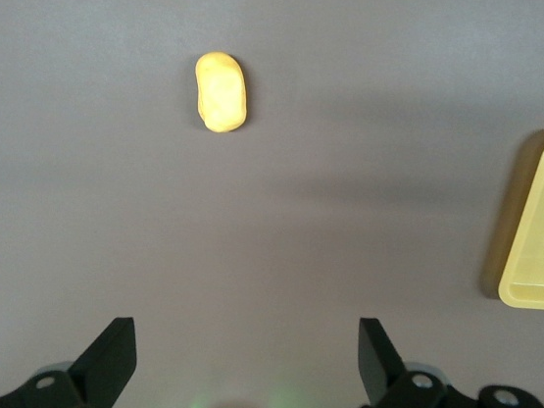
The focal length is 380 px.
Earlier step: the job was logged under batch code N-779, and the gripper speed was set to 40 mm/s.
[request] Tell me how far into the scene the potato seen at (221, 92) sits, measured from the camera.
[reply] 426 mm
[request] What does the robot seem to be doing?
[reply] It seems to be getting ready to pick up the yellow potato-like object, perhaps to put it in the yellow tray.
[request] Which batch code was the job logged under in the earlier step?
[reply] The job was logged under batch code N-779.
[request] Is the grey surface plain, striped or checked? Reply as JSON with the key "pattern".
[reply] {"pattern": "plain"}
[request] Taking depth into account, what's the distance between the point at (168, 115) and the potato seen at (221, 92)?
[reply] 94 mm
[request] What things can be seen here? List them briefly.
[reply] Yellow potato-like object, part of a yellow tray, two black gripper fingers, grey surface
